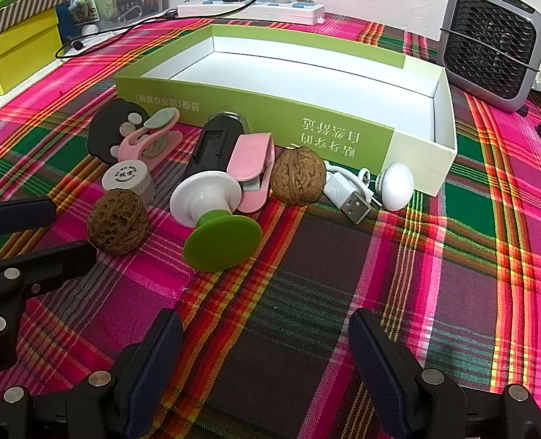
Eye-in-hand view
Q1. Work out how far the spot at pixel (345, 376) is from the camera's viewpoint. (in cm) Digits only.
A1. 10.6

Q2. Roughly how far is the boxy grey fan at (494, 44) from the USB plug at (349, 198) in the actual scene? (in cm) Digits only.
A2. 26.7

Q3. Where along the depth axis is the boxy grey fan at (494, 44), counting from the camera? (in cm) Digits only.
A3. 22.6

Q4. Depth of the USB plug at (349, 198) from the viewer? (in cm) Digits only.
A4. 15.3

